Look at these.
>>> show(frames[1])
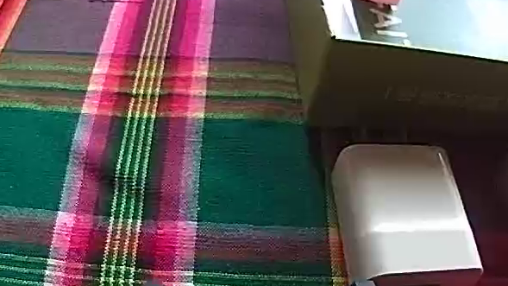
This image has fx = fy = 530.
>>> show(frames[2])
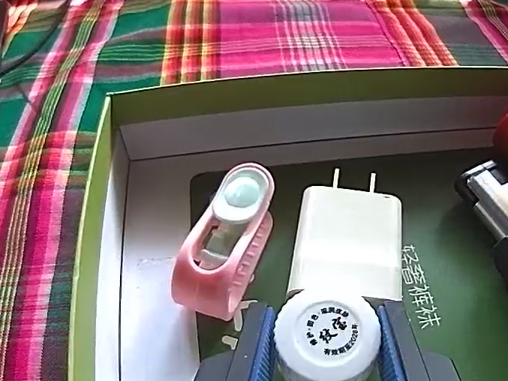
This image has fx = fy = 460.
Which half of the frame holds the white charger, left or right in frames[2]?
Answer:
Right.
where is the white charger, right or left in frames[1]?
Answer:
Right.
